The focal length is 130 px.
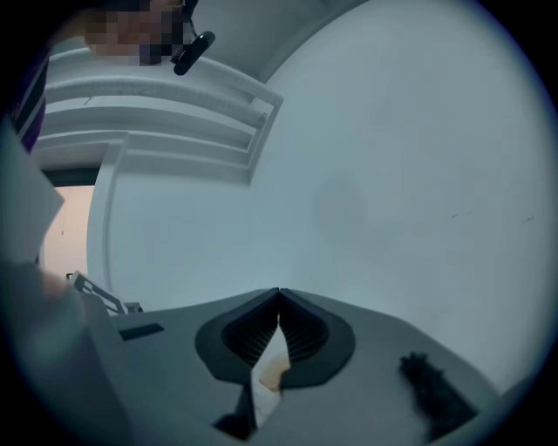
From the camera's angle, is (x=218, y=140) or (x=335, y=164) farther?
(x=218, y=140)

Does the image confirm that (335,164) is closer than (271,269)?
Yes

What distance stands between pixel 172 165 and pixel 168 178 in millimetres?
96

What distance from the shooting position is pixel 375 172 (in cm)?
36.4

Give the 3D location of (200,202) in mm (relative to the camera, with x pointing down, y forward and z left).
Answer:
(-126, 781, 513)

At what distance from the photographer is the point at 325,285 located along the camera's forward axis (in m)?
0.52

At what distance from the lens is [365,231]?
0.40m

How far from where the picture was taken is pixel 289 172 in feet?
2.26

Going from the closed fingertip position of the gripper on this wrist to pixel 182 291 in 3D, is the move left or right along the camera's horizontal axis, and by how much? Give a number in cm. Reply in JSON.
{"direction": "left", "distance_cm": 53.6}

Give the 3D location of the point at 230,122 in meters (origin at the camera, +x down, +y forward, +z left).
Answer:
(-0.796, 0.872, 0.392)

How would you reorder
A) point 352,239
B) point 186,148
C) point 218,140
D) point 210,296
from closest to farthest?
point 352,239
point 210,296
point 186,148
point 218,140

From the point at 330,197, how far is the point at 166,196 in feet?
2.94

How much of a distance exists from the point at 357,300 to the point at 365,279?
91mm

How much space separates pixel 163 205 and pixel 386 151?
3.541 feet

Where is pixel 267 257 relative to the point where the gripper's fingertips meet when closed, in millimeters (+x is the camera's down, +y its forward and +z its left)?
(181, 739, 75)

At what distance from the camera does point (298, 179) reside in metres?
0.64

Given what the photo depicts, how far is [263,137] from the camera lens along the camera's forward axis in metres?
0.91

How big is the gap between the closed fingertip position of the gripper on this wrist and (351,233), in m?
0.42

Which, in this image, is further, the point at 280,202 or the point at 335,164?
the point at 280,202

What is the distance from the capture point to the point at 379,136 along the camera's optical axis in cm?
33.5

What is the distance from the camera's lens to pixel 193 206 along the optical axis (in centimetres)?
74.5

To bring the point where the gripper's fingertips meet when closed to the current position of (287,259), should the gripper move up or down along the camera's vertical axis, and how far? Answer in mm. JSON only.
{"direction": "down", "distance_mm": 151}

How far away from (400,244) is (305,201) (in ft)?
1.35

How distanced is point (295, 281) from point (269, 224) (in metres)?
0.37

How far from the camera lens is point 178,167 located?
718 mm

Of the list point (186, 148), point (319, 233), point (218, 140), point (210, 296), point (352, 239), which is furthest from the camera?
point (218, 140)

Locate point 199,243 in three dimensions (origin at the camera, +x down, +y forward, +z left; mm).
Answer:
(132, 722, 487)
